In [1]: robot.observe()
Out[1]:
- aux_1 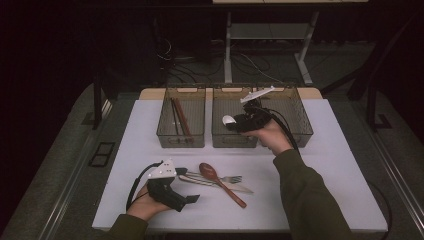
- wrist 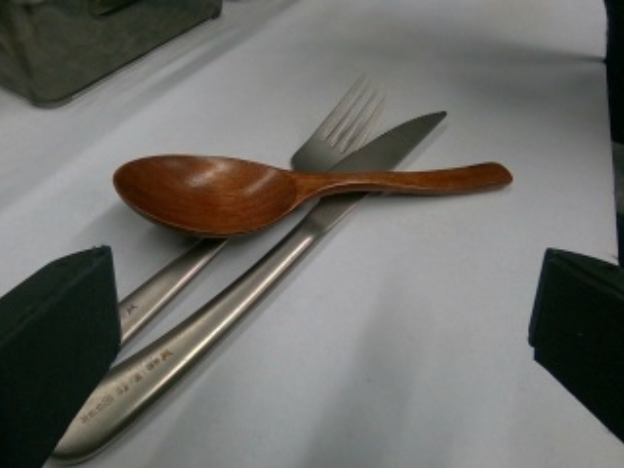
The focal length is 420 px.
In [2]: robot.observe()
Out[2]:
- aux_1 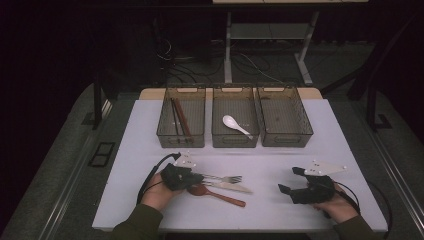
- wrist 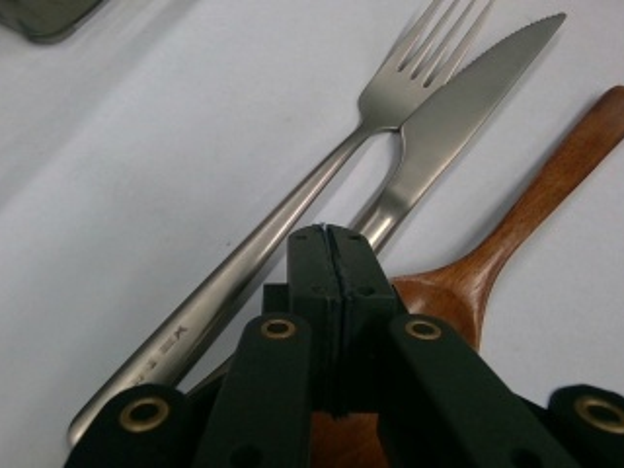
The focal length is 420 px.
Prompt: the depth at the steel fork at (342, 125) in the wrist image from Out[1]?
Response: The camera sees the steel fork at (342, 125) in the wrist image from Out[1] at a depth of 8.8 inches.

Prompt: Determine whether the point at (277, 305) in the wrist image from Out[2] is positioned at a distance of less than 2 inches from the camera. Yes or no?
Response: No.

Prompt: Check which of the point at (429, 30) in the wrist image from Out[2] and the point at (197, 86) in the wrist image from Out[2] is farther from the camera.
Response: Out of the point at (429, 30) in the wrist image from Out[2] and the point at (197, 86) in the wrist image from Out[2], the one further from the camera is the point at (429, 30) in the wrist image from Out[2].

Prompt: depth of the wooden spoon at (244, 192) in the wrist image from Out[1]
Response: The camera sees the wooden spoon at (244, 192) in the wrist image from Out[1] at a depth of 6.1 inches.

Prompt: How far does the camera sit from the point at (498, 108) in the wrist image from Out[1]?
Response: The distance from the camera to the point at (498, 108) in the wrist image from Out[1] is 10.6 inches.

